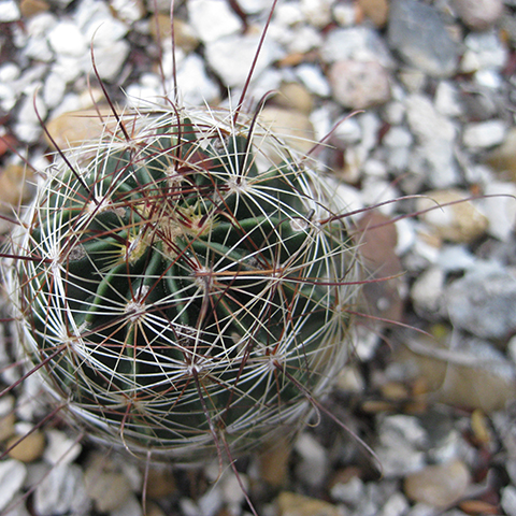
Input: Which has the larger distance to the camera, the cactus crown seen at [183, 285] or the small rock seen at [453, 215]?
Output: the small rock
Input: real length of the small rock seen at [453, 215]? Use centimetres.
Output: 2.3 centimetres
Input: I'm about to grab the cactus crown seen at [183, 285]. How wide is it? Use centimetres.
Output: 7.4 centimetres
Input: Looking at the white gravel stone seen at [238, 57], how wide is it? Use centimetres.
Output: 1.6 centimetres
